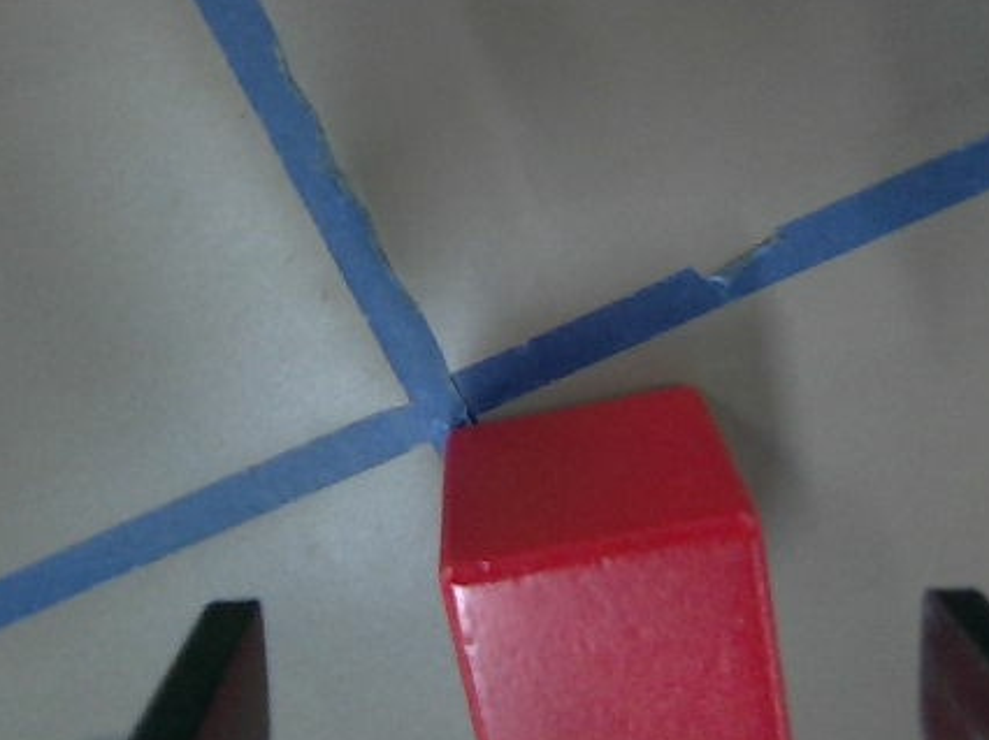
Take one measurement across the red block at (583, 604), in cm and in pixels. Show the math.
Real size ≈ 4.8 cm
Opposite edges: (448, 623), (770, 579)
Size in the image = √((770 − 448)² + (623 − 579)²) = 325 px
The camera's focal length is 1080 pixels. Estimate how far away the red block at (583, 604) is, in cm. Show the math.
Depth = focal length × real size ÷ size in the image = 1080 × 4.8 ÷ 325 = 16.0 cm
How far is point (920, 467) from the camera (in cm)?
20.9
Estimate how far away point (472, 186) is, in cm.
19.4
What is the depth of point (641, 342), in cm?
20.2
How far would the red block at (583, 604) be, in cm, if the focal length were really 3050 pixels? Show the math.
Depth = focal length × real size ÷ size in the image = 3050 × 4.8 ÷ 325 = 45.0 cm
